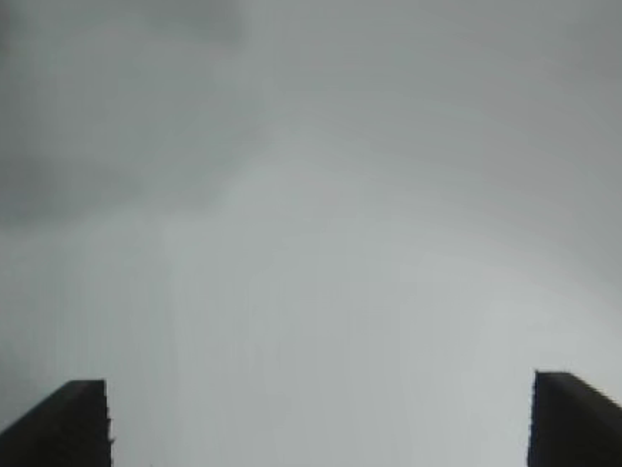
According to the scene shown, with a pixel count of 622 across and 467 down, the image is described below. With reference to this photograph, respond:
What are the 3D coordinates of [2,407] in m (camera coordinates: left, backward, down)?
(0.118, -0.280, 0.067)

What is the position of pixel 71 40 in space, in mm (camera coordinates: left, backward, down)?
(85, -263, -69)

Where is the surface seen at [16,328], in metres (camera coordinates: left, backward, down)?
(0.112, -0.277, 0.036)

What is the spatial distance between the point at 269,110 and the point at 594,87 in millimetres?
120

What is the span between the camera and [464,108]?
272mm

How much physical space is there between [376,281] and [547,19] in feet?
0.375

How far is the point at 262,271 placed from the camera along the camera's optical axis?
0.903 feet

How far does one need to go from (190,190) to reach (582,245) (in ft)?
0.492

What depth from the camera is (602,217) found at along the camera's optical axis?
279 mm

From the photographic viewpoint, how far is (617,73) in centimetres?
27.3

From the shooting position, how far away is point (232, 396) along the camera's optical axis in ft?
0.919

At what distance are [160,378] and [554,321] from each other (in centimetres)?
15.3

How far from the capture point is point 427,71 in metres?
0.270

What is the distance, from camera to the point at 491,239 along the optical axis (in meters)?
0.278

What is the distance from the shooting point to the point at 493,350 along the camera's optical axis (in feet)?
0.927

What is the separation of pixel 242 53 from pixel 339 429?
0.147m

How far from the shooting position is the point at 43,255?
0.896 feet

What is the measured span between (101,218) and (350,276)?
96 millimetres
